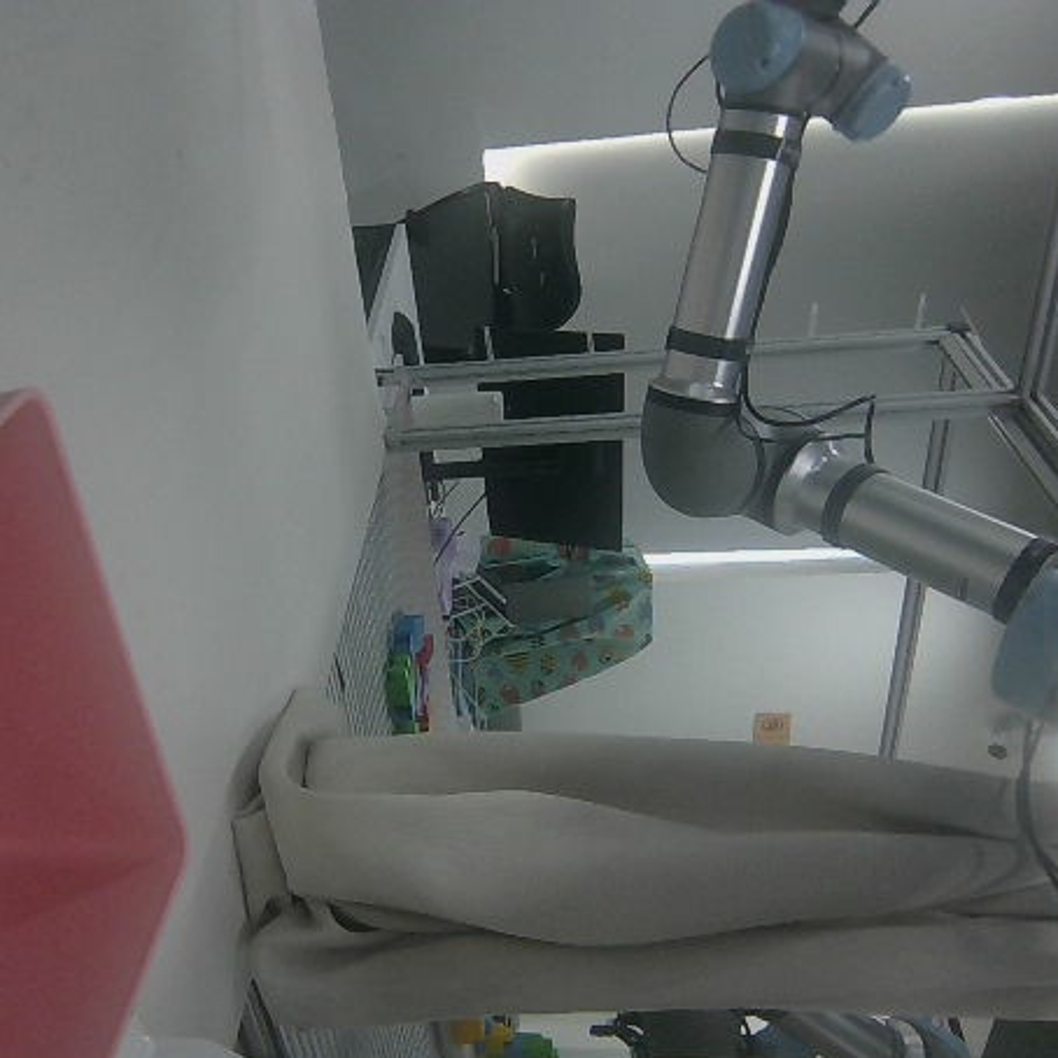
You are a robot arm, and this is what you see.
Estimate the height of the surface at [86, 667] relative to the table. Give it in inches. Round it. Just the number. 3
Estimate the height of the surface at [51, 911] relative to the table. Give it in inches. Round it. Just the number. 2
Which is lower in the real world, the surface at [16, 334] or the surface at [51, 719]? surface at [16, 334]
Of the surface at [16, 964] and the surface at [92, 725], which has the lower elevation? surface at [16, 964]
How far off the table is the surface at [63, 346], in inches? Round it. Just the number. 0
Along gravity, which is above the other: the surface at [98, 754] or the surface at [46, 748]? surface at [98, 754]
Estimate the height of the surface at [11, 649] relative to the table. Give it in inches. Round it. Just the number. 2
